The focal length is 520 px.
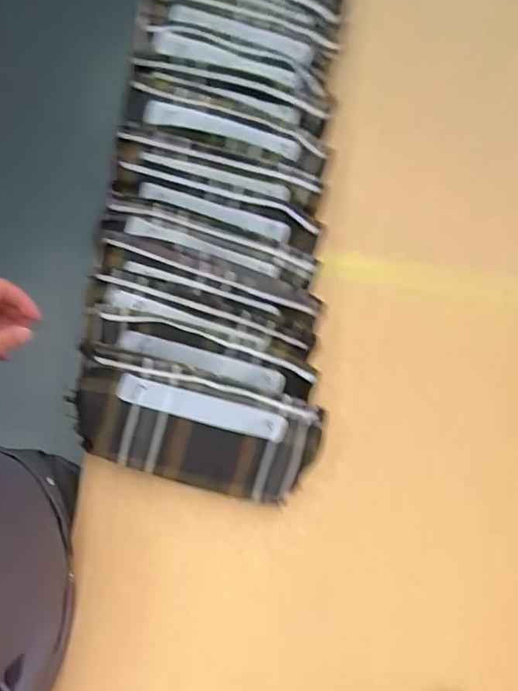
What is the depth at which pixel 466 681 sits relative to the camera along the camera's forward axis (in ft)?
1.68

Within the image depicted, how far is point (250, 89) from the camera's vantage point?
0.64 m

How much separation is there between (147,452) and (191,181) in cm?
30.5

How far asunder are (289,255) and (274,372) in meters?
0.13

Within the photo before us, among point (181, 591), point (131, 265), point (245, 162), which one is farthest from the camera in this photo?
point (245, 162)

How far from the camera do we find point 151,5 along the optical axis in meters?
0.66

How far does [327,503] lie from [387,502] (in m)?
0.07

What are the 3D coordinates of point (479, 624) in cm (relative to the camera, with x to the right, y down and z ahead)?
(23.3, 29.8, 54.6)

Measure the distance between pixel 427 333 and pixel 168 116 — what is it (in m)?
0.38

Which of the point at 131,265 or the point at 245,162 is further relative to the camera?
the point at 245,162

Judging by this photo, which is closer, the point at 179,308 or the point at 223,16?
the point at 179,308

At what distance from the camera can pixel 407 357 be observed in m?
0.64

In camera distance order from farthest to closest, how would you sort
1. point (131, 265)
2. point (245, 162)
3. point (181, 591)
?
point (245, 162), point (131, 265), point (181, 591)

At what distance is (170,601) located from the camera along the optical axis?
48.5 centimetres

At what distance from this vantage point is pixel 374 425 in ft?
1.96

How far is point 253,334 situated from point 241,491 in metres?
0.16

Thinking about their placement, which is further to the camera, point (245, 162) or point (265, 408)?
point (245, 162)

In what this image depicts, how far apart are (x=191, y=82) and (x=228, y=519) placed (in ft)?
1.58

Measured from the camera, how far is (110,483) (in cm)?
50.4

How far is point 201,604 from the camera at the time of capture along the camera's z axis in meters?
0.49

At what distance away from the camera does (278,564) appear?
50.8 centimetres

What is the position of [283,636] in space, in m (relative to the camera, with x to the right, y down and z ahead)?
(0.025, 0.286, 0.483)

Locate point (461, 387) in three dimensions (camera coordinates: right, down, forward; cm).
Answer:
(23.1, 5.4, 64.1)
